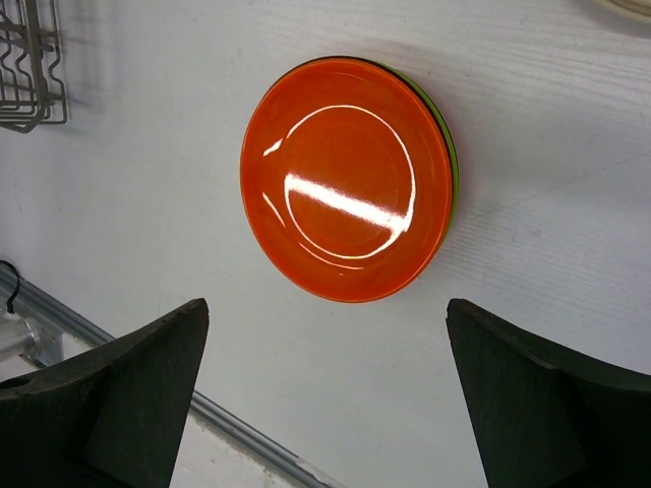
Which way the orange plate at [347, 175] moves to reach the dish rack at [31, 41], left or right in the image: left.
In image terms, the vertical direction the dish rack at [31, 41] must move to reach the orange plate at [347, 175] is down.
